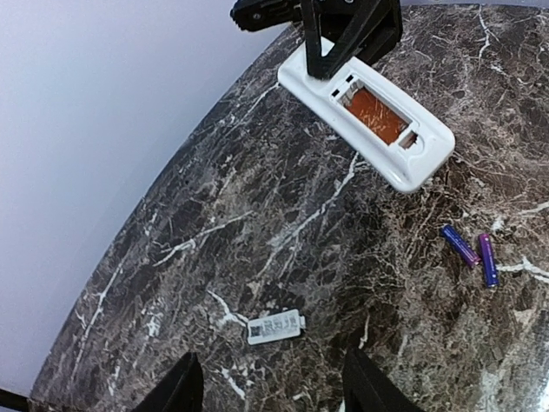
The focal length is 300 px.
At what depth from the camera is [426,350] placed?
0.182 metres

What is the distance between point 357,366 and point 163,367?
0.289 meters

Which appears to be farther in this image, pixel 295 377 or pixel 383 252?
pixel 383 252

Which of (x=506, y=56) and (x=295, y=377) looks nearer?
(x=295, y=377)

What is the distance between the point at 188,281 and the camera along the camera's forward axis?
1.130 ft

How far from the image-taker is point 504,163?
222 millimetres

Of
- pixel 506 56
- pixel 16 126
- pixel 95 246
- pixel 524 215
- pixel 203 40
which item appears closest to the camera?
pixel 524 215

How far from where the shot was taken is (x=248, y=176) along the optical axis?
0.396 metres

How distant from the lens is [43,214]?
1.397ft

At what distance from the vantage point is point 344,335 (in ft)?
0.727

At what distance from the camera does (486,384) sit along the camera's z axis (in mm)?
144

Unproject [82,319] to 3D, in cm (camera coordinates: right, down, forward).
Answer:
(-33.3, 19.8, 41.9)

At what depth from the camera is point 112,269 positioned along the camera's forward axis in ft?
1.470

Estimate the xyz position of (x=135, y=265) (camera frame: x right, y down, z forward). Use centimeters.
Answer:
(-21.5, 9.2, 42.1)

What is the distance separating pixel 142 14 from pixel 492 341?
0.699m

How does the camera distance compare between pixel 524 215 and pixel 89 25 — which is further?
pixel 89 25

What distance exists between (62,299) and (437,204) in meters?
0.642

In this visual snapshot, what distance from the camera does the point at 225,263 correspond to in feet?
1.080

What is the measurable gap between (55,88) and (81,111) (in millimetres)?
68

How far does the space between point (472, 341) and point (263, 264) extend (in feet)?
0.688

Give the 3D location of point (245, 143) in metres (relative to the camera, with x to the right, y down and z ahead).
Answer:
(-0.044, -0.094, 0.445)

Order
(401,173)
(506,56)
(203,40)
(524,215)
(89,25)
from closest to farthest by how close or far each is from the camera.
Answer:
(401,173)
(524,215)
(506,56)
(89,25)
(203,40)

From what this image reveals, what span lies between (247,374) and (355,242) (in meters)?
0.156
